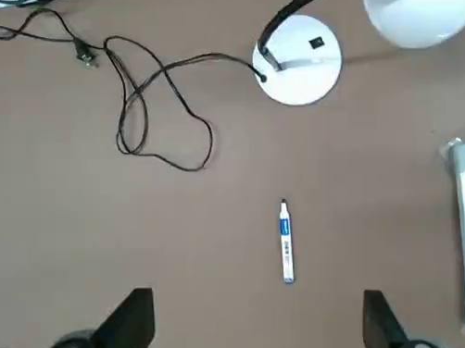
- range to the marker from gripper tips: 43.0 cm
